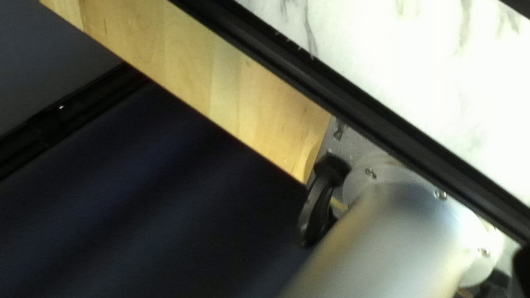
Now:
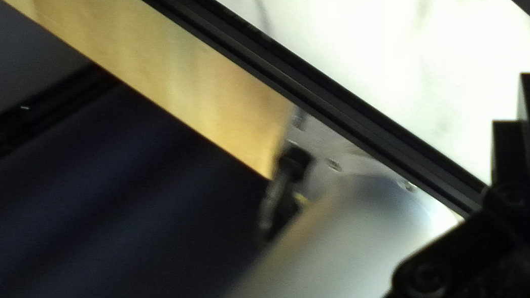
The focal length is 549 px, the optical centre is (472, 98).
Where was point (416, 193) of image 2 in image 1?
[447, 202]
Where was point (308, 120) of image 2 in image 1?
[345, 131]
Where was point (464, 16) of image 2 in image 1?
[502, 48]
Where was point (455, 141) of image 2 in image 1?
[486, 157]
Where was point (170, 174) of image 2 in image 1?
[198, 171]
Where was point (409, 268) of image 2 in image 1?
on the gripper
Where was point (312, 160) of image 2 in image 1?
[349, 168]
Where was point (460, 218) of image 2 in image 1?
[486, 225]
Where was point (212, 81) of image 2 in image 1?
[252, 92]
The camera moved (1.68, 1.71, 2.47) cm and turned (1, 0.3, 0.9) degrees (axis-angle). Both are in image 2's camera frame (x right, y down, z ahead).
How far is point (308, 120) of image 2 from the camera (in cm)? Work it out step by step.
Match in image 1: (345, 131)
Lens distortion: small
With the camera's turn undone = (345, 131) rotated by (-1, -0.3, -0.9) degrees = (342, 143)
Disparity in x = 342 - 308 = 34 px
Pixels from centre = 342 - 472 = -130 px
Depth = (focal length · move right - pixels from centre · move ahead) / disparity = (549 · 1.68 - (-130) · 2.47) / 34 = (922.32 - (-321.1)) / 34 = 1243.42 / 34 = 36.6 cm
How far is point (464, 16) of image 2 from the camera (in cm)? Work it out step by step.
Match in image 1: (502, 48)
Lens distortion: small
With the camera's turn undone = (502, 48) rotated by (-1, -0.3, -0.9) degrees = (498, 57)
Disparity in y = 57 - 16 = 41 px
Pixels from centre = 57 - 98 = -41 px
Depth = (focal length · move down - pixels from centre · move ahead) / disparity = (549 · 1.71 - (-41) · 2.47) / 41 = (938.79 - (-101.27)) / 41 = 1040.06 / 41 = 25.4 cm
